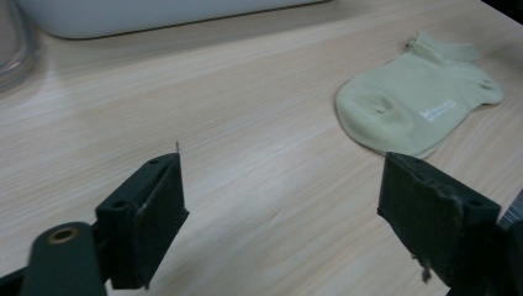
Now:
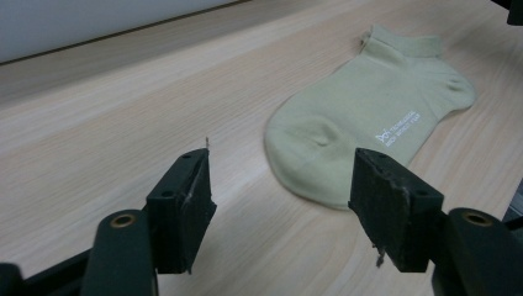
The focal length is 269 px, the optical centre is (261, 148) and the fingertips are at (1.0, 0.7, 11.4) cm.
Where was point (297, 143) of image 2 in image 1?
[362, 108]
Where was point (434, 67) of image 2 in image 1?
[469, 69]
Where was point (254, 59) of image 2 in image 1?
[323, 48]
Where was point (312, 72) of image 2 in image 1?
[369, 61]
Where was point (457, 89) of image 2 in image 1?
[488, 88]
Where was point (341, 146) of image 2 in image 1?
[395, 114]
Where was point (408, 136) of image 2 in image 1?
[447, 117]
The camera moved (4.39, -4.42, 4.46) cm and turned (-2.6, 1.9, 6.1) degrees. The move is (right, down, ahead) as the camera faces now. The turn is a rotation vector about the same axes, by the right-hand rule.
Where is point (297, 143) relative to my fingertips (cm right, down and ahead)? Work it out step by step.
Same point in image 1: (362, 108)
Lens distortion: small
With the camera's turn undone = (362, 108) rotated by (2.6, -1.9, -6.1) degrees = (347, 86)
Disparity in y = 86 - 143 = -57 px
Pixels from centre = 86 - 148 = -62 px
Depth = (focal length * move down - pixels from centre * move ahead) / disparity = (269 * (-4.42) - (-62) * 4.46) / (-57) = (-1188.98 - (-276.52)) / (-57) = -912.46 / (-57) = 16.0 cm
Right of the camera = (x - centre x) * depth / focal length = (297 - 261) * 16.0 / 269 = 2.1 cm
Down from the camera = (y - centre y) * depth / focal length = (143 - 148) * 16.0 / 269 = -0.3 cm
Offset = (right, down, depth) - fingertips = (2.1, -0.3, 16.0) - (1.0, 0.7, 11.4) = (1.1, -1.0, 4.6) cm
Would the fingertips close on that exact spot? no
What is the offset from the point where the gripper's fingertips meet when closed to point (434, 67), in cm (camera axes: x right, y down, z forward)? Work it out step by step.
Same point in image 1: (469, 69)
Lens distortion: small
With the camera's turn undone = (469, 69) rotated by (2.6, -1.9, -6.1) degrees = (448, 37)
Disparity in y = 37 - 67 = -30 px
Pixels from centre = 37 - 148 = -111 px
Depth = (focal length * move down - pixels from centre * move ahead) / disparity = (269 * (-4.42) - (-111) * 4.46) / (-30) = (-1188.98 - (-495.06)) / (-30) = -693.92 / (-30) = 23.1 cm
Right of the camera ≈ 15.0 cm
Down from the camera ≈ -7.1 cm
Offset = (right, down, depth) - fingertips = (15.0, -7.1, 23.1) - (1.0, 0.7, 11.4) = (14.0, -7.8, 11.7) cm
Would the fingertips close on that exact spot? no
